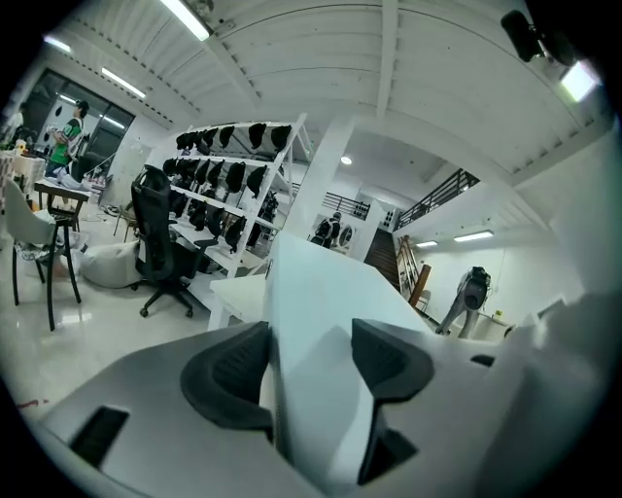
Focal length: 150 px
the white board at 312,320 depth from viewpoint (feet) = 0.4
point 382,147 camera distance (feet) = 16.5
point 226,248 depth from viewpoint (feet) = 4.4
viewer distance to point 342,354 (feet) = 0.3
